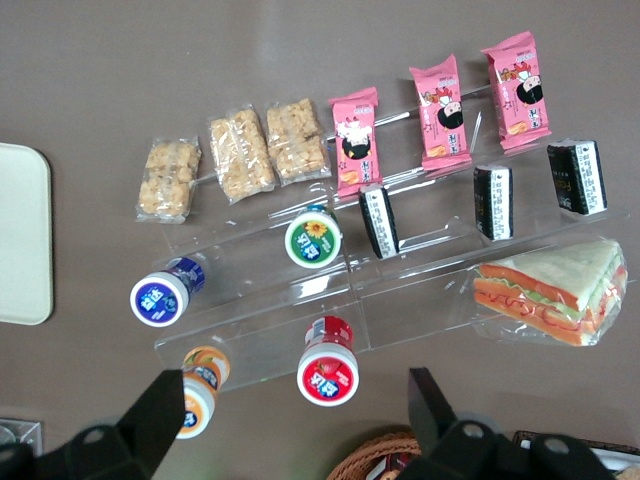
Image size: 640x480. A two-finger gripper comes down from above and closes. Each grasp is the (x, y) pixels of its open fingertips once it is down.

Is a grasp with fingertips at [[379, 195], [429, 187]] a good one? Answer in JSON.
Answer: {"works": false, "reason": "finger_hits_object"}

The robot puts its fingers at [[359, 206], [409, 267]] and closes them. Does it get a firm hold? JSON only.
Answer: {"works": false, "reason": "finger_hits_object"}

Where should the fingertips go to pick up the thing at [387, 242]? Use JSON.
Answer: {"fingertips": [[357, 225], [400, 213]]}

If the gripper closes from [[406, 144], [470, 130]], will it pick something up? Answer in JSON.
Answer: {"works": true}

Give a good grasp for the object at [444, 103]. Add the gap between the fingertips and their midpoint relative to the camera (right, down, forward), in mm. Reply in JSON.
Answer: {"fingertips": [[409, 137], [464, 119]], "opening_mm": 71, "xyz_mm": [139, -138, 476]}

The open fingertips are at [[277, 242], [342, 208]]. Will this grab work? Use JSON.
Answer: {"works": true}

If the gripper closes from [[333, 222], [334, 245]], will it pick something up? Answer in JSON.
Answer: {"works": false, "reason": "too_narrow"}

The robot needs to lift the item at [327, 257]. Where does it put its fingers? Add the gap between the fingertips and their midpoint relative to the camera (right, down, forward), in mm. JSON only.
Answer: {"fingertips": [[279, 225], [349, 244]], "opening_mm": 75, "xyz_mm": [-10, -6, 404]}

